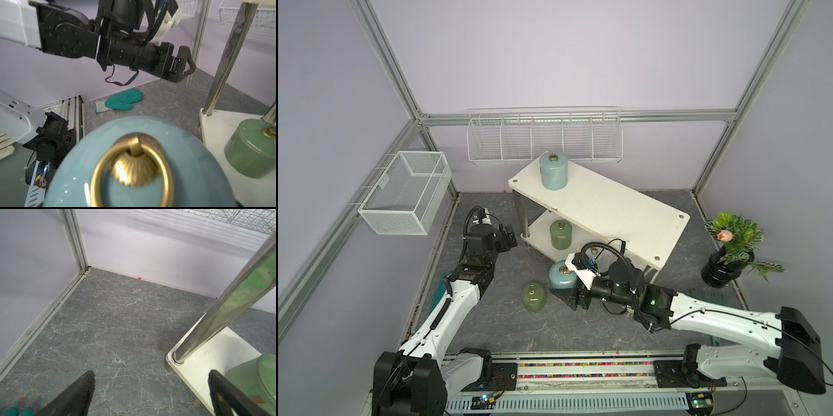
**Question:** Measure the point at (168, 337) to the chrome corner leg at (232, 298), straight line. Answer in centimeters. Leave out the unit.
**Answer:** 25

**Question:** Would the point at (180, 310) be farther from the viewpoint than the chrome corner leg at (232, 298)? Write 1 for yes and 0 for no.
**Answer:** 1

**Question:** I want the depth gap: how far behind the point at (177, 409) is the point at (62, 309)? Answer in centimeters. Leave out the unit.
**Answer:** 12

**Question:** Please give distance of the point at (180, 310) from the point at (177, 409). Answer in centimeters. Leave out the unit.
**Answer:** 27

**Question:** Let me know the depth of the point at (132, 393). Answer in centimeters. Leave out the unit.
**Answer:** 26

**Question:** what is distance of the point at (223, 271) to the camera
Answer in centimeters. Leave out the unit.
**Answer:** 41

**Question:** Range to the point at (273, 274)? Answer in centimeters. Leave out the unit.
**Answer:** 8

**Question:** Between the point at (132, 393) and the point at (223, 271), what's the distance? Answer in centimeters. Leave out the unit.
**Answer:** 48

